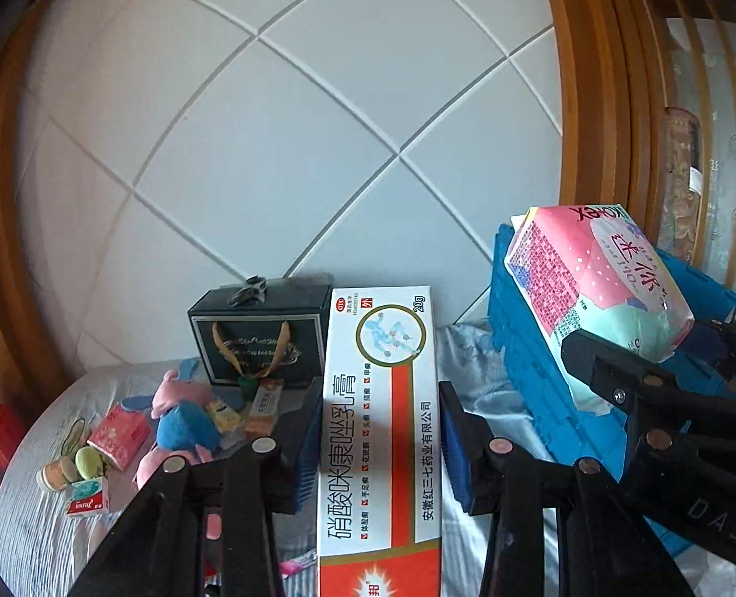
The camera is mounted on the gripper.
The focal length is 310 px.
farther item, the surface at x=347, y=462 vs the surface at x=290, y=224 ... The surface at x=290, y=224
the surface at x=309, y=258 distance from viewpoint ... 64.7 cm
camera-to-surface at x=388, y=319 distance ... 11.1 cm
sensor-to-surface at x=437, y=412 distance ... 9.2 cm
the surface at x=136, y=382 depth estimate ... 56.6 cm
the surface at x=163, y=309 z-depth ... 60.9 cm
